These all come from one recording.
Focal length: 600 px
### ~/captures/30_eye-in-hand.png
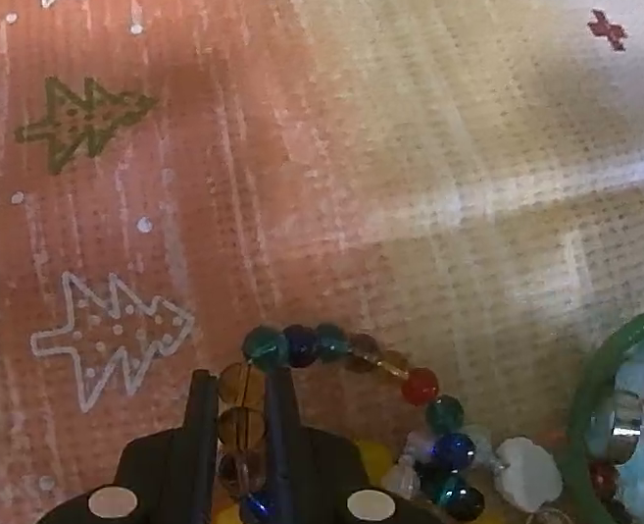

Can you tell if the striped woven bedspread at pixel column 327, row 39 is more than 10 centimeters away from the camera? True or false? true
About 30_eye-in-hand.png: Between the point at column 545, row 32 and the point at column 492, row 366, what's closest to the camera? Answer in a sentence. For the point at column 545, row 32 versus the point at column 492, row 366, closer to the camera is the point at column 492, row 366.
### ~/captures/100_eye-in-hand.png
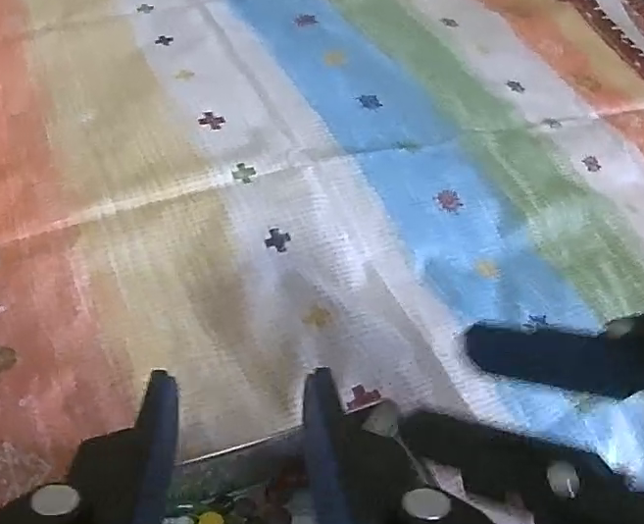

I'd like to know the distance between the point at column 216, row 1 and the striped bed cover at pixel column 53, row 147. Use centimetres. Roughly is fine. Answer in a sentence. The direct distance between the point at column 216, row 1 and the striped bed cover at pixel column 53, row 147 works out to 25 centimeters.
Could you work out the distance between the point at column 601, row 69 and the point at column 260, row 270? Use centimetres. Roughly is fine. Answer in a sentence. The actual distance between the point at column 601, row 69 and the point at column 260, row 270 is close to 56 centimeters.
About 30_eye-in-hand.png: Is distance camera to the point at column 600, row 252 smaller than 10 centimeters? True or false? false
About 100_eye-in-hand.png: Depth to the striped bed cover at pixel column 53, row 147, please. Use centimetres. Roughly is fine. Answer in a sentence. The striped bed cover at pixel column 53, row 147 is at a depth of 39 centimeters.
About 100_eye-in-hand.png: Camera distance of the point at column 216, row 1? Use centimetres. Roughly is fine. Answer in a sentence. The depth of the point at column 216, row 1 is 54 centimeters.
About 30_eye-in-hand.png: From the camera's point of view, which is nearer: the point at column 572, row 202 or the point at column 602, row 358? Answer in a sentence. Looking at the point at column 572, row 202 and the point at column 602, row 358, the camera sits closer to the point at column 602, row 358.
